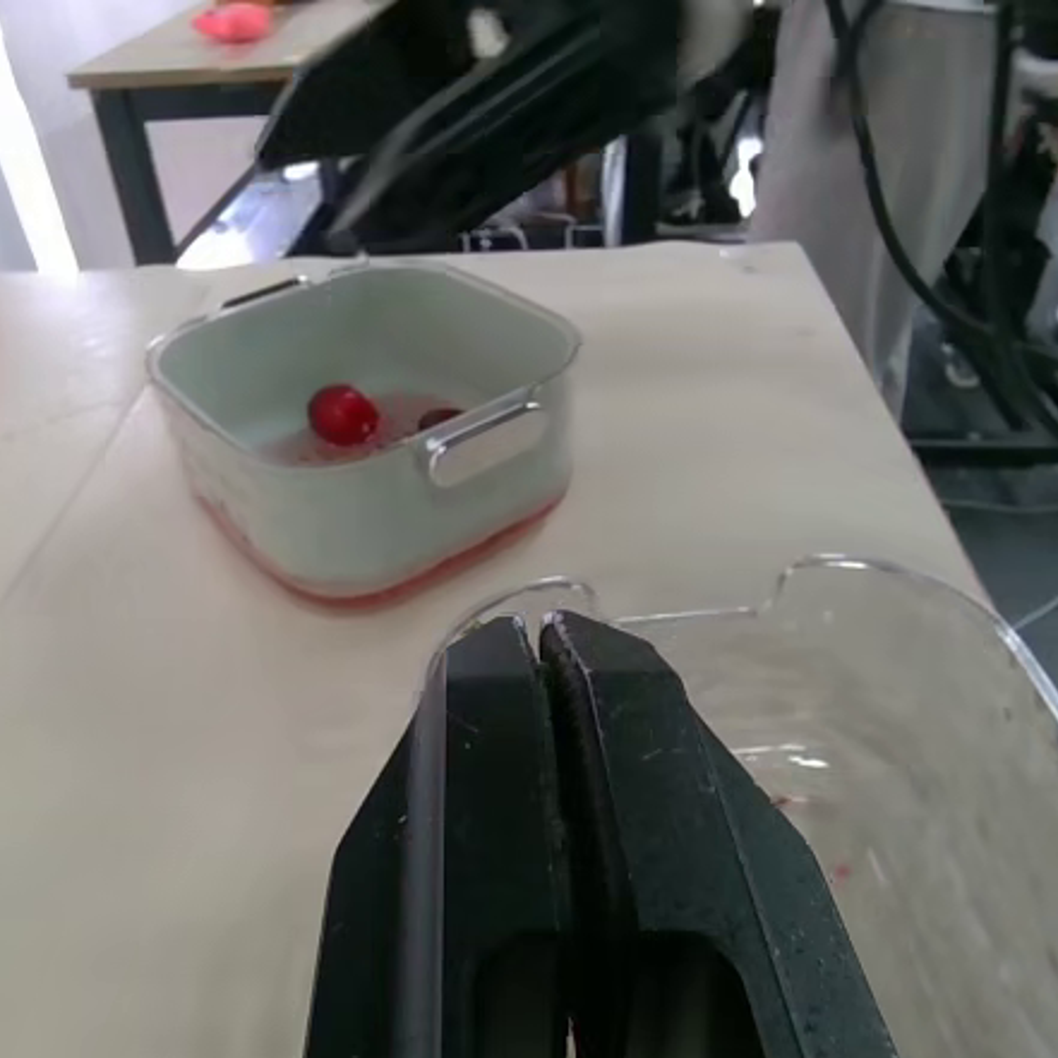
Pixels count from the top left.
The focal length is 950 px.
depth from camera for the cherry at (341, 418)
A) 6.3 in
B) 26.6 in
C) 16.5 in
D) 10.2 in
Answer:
C
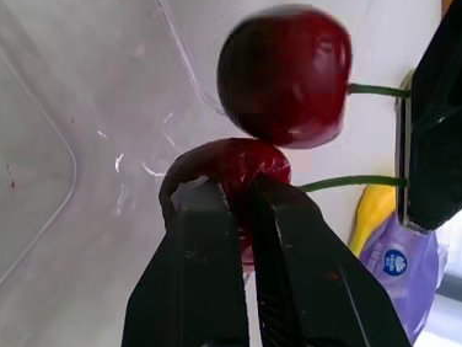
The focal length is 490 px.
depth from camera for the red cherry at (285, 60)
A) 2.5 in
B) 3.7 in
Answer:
B
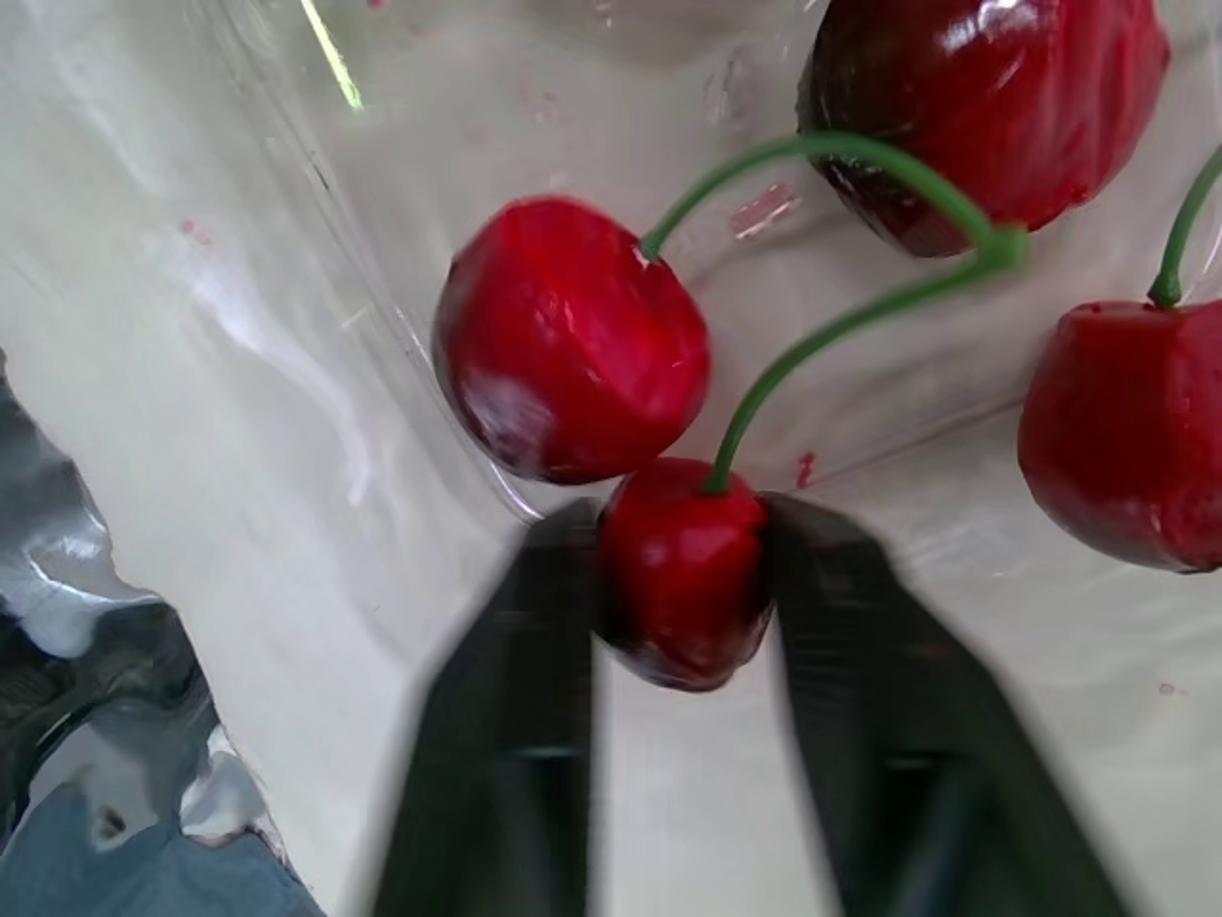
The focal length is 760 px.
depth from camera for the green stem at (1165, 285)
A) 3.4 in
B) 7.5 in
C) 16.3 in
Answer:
A
